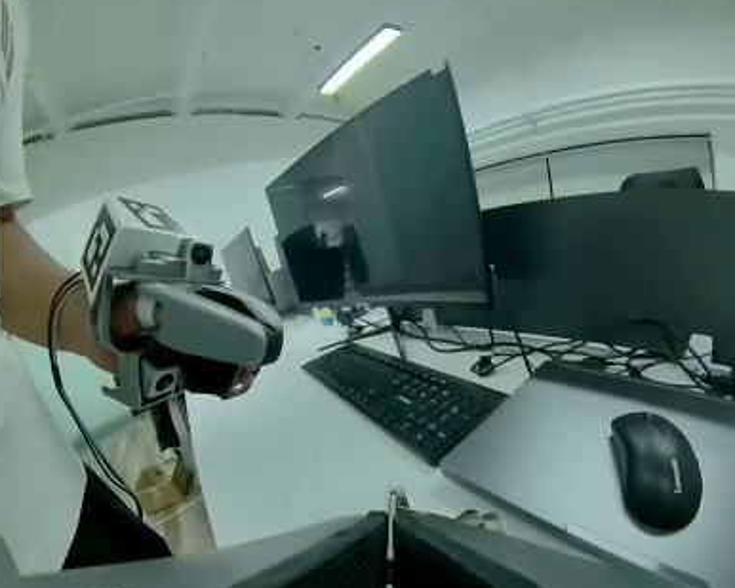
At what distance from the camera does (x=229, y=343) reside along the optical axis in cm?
16.7

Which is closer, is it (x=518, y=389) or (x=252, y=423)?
(x=518, y=389)

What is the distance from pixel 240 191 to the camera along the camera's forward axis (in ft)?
11.916

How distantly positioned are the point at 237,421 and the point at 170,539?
130.2 centimetres

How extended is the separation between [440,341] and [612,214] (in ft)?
1.311

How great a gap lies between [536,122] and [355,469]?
3478 millimetres

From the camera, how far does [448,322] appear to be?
683mm

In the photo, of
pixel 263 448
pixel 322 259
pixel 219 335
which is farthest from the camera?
pixel 322 259

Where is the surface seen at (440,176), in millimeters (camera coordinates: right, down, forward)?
(105, -179, 429)

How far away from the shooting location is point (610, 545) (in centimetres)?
10.3

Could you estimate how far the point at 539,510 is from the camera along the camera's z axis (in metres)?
0.151

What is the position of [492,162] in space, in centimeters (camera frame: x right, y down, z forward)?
(150.3, -170.9, 346.2)

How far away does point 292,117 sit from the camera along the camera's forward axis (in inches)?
163.10

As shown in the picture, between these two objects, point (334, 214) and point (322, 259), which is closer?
point (334, 214)

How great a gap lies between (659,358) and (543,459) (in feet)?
1.024

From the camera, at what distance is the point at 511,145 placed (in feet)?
10.060

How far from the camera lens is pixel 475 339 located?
22.40 inches

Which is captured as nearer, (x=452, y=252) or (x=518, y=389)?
(x=518, y=389)

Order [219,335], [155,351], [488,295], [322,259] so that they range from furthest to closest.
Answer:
1. [322,259]
2. [488,295]
3. [155,351]
4. [219,335]

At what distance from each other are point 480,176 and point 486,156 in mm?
368

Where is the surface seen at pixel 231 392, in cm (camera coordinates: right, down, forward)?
(-11.4, 7.6, 21.7)

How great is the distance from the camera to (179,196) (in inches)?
126.84

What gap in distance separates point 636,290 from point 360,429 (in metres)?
0.456
